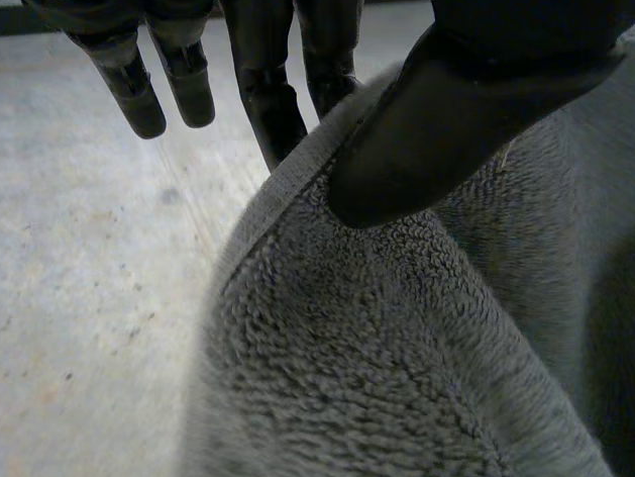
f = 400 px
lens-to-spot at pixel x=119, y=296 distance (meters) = 0.679
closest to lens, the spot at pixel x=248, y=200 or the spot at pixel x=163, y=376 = spot at pixel x=163, y=376
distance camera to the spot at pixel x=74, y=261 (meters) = 0.709
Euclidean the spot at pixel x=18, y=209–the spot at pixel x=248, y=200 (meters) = 0.442
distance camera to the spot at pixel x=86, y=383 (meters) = 0.587
